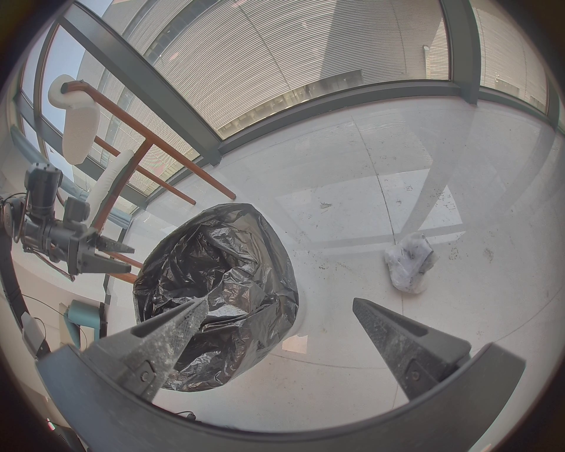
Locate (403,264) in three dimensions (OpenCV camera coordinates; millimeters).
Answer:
(228, 71, 234)

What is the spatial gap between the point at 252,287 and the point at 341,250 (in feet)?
0.913

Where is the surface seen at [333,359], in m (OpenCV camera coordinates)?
(0.110, 0.280, 0.250)

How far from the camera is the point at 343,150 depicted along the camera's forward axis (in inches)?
18.33

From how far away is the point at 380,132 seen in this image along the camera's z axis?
424 mm

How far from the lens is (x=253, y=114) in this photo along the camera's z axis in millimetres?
715

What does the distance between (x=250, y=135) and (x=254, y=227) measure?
0.794m

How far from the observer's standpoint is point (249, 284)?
124mm

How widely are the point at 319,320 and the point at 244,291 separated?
263mm

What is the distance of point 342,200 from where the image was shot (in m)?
0.396

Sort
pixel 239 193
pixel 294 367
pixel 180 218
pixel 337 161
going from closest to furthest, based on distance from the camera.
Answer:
pixel 294 367 < pixel 337 161 < pixel 239 193 < pixel 180 218

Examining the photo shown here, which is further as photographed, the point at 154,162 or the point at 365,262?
the point at 154,162

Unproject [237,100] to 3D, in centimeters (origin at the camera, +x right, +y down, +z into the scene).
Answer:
(-23.3, -66.7, 64.2)

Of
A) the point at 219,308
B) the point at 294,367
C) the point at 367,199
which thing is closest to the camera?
the point at 219,308

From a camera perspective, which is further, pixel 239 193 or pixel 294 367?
pixel 239 193

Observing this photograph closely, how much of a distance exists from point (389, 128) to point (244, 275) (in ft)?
2.097

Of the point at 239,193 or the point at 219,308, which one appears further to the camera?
the point at 239,193

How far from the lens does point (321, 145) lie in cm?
52.4

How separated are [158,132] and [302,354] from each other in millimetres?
1350

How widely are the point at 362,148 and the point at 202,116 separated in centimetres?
88.2

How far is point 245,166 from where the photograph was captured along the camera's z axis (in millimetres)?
696

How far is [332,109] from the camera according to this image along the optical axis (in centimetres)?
57.7

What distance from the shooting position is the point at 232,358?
0.353ft
